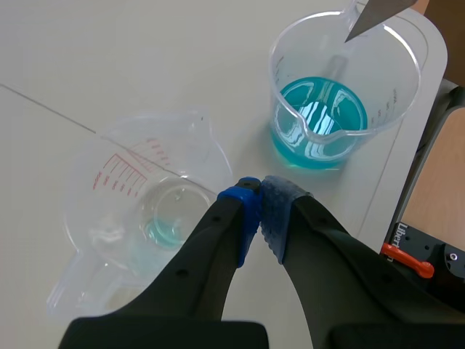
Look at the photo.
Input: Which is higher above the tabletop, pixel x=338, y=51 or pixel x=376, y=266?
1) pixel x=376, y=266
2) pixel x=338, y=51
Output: 1
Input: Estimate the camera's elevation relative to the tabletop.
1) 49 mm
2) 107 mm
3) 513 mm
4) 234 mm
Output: 4
